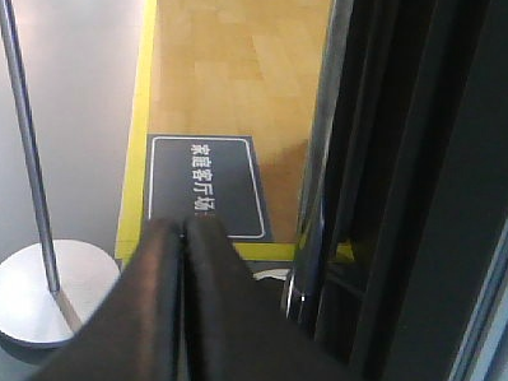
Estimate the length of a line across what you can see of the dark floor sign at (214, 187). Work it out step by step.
Actual size ≈ 29.6 cm
Edge pixels: (145, 186), (261, 189)
Size in pixels = √((261 - 145)² + (189 - 186)²) = 116 px
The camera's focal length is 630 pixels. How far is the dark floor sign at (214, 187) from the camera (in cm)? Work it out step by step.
Depth = focal length × actual size / size in pixels = 630 × 29.6 / 116 = 160.8 cm
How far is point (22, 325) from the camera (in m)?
1.173
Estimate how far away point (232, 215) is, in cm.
151.4
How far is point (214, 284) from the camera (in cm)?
9.0
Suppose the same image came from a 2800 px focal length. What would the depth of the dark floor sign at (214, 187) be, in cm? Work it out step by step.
Depth = focal length × actual size / size in pixels = 2800 × 29.6 / 116 = 714.5 cm
